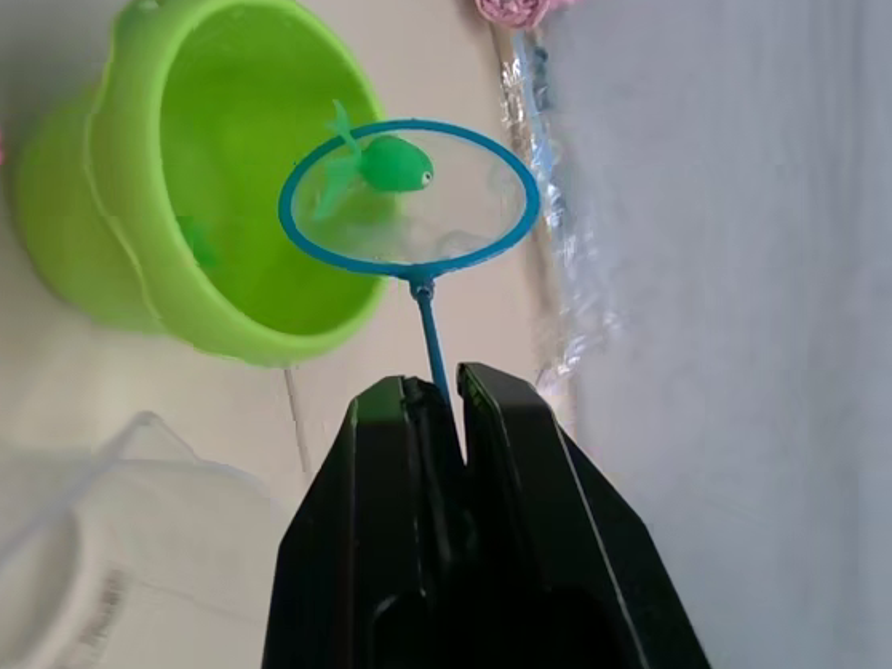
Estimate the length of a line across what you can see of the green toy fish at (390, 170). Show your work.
Physical size ≈ 3.1 cm
Edge pixels: (330, 161), (431, 177)
Size in pixels = √((431 - 330)² + (177 - 161)²) = 102 px
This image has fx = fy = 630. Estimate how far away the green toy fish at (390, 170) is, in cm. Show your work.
Depth = focal length × physical size / size in pixels = 630 × 3.1 / 102 = 19.1 cm
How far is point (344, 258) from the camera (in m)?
0.172
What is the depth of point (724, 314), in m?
0.638
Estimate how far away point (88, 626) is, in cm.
23.5
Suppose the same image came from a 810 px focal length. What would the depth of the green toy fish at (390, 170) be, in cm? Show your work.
Depth = focal length × physical size / size in pixels = 810 × 3.1 / 102 = 24.6 cm
